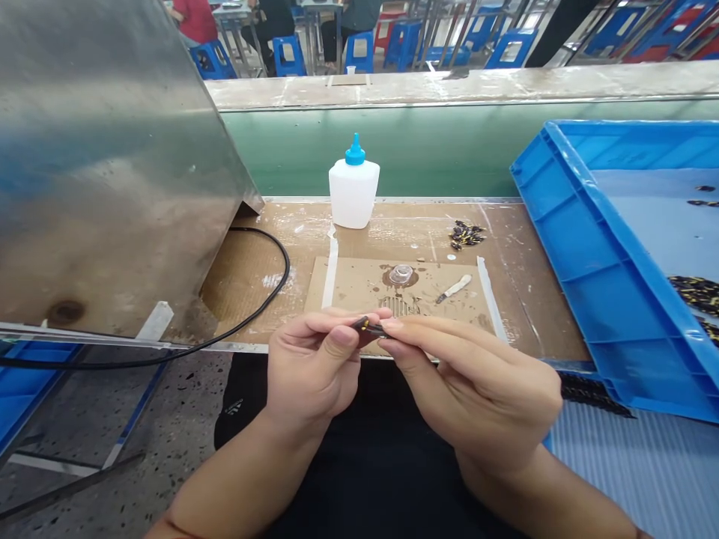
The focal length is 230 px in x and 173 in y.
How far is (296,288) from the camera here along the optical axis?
1.274 feet

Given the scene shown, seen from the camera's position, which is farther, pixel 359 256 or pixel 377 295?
pixel 359 256

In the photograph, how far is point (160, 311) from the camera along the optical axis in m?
0.23

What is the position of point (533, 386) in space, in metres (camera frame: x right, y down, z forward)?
(0.087, 0.079, 0.131)

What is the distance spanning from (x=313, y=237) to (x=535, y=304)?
0.40 meters

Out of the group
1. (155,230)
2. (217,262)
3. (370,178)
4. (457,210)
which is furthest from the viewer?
(457,210)

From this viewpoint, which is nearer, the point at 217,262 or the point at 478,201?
the point at 217,262

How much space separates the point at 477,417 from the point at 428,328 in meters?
0.07

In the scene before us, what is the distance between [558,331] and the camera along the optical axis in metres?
0.38

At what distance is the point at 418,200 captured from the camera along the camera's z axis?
0.54 meters

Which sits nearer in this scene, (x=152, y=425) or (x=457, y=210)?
(x=457, y=210)

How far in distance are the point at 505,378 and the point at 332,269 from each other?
31.4 cm

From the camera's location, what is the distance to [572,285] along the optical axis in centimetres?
40.5

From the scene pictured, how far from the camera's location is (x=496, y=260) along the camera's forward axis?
453mm

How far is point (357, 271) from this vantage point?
1.345ft

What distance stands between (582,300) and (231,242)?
1.946ft

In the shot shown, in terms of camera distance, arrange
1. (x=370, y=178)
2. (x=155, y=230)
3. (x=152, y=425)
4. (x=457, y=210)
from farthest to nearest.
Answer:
1. (x=152, y=425)
2. (x=457, y=210)
3. (x=370, y=178)
4. (x=155, y=230)

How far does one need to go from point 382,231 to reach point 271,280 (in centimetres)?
24.5

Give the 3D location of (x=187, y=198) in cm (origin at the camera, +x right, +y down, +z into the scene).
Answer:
(-21.0, -11.5, 26.2)

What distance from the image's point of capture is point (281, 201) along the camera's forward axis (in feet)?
1.68

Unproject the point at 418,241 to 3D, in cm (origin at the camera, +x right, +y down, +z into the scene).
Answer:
(10.7, -7.0, 46.2)

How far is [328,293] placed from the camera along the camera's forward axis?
1.256 feet

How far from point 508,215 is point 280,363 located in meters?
0.55
